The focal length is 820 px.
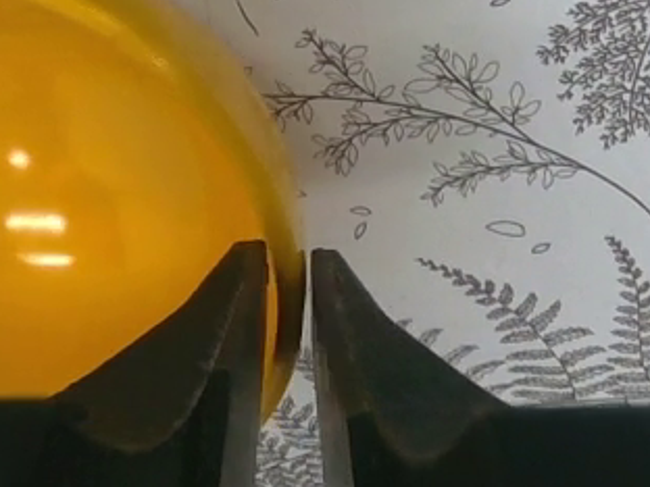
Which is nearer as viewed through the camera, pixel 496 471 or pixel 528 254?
pixel 496 471

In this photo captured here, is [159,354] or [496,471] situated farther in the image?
[159,354]

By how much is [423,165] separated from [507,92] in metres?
0.025

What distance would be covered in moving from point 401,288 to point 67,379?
0.082 m

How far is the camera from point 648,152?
17.3 centimetres

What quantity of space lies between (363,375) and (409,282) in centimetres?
11.7

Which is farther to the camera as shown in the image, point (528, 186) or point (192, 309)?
point (528, 186)

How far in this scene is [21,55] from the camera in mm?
157

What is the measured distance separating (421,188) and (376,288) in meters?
0.031

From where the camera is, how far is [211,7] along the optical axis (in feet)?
0.568

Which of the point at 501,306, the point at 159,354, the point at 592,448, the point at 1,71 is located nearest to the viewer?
the point at 592,448

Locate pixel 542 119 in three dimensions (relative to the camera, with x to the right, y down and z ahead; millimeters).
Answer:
(46, -26, 173)

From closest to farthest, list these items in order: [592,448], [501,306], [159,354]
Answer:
1. [592,448]
2. [159,354]
3. [501,306]

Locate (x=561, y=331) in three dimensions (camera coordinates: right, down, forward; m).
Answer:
(0.057, 0.021, 0.202)

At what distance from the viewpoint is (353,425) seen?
0.073m

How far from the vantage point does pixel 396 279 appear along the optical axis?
0.203 meters

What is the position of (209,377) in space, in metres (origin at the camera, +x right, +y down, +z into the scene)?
(-0.012, 0.014, 0.087)

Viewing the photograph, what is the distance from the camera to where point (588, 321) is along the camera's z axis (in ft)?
0.653

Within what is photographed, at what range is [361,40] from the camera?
17.1 centimetres

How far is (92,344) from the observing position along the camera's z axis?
190mm

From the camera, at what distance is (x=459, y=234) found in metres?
0.193

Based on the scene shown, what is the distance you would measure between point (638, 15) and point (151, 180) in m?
0.105

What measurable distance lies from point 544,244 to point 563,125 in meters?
0.030
